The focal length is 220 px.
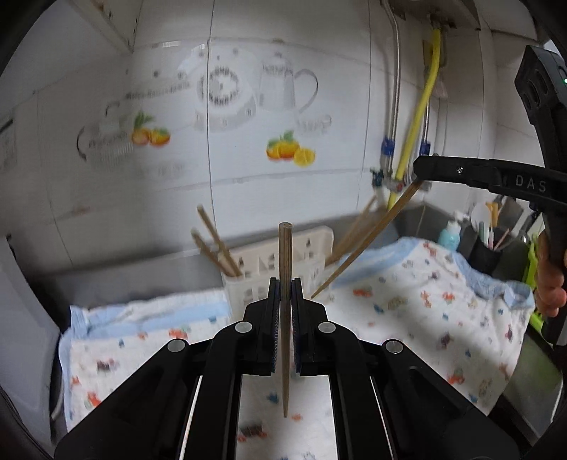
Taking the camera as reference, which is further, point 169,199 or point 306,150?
point 306,150

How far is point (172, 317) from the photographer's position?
348mm

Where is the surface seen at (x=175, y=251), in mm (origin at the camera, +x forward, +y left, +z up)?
(358, 199, -41)

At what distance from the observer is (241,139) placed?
1.094 ft

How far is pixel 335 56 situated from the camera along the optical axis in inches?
12.39

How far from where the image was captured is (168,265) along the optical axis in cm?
34.6

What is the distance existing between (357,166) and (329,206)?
0.114 meters

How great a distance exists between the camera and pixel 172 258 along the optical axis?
0.345m

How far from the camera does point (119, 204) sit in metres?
0.287

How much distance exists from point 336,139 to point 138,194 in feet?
1.247

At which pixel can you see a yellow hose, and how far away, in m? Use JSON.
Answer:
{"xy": [418, 120], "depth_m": 0.394}

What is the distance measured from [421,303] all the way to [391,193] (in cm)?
29.7

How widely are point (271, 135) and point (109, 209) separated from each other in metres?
0.312

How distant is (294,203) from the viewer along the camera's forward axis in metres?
0.435

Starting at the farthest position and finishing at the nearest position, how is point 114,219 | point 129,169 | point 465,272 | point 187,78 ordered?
point 465,272, point 114,219, point 129,169, point 187,78

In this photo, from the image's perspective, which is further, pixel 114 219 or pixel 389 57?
pixel 389 57

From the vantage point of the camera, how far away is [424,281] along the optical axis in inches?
17.85

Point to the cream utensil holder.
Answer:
(312,254)

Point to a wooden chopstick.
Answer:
(284, 318)

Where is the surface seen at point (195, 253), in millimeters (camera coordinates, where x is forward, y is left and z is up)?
(362, 160, -44)

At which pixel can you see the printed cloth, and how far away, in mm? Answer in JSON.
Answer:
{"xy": [418, 311], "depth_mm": 376}
